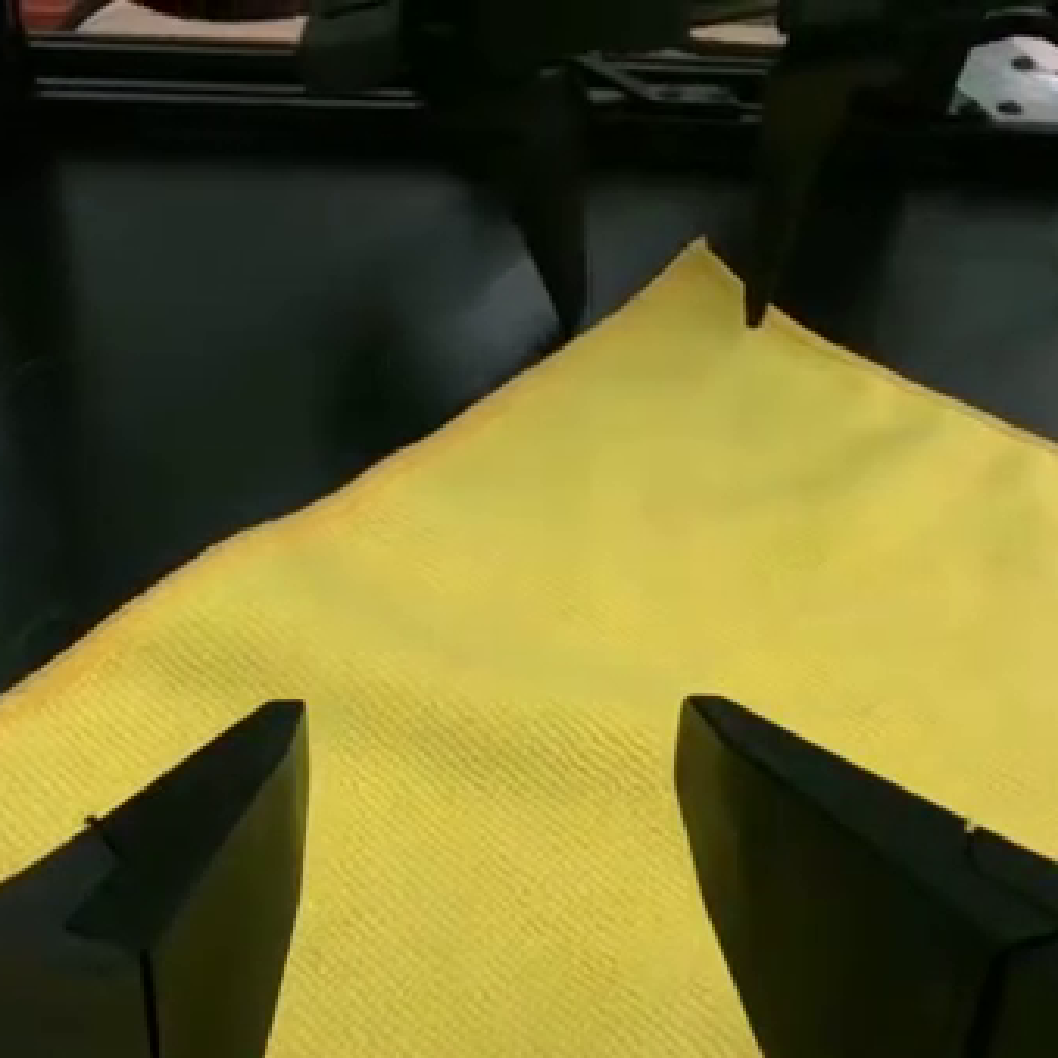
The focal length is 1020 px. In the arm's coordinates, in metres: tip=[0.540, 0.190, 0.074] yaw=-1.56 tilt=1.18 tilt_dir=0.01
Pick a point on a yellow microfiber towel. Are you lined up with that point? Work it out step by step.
Yellow microfiber towel: pixel (713, 516)
Spot straight below the gripper: (462, 1029)
Gap right in the image ≈ 0.065 m
Gap up in the image ≈ 0.121 m
Image right, in the arm's axes = (cos(yaw), sin(yaw)) = (cos(-1.56), sin(-1.56)) = (0.011, -1.000)
Image up, in the arm's axes = (-sin(yaw), cos(yaw)) = (1.000, 0.011)
Move = gap right × image right + gap up × image up = 0.065 × (0.011, -1.000) + 0.121 × (1.000, 0.011) = (0.122, -0.064) m
Target = tip + move = (0.540, 0.190) + (0.122, -0.064) = (0.662, 0.126) m
Length of the move = √(0.122² + (-0.064)²) = 0.138 m
Lined up (within 0.02 m)? 0.138 ≥ 0.02, so no
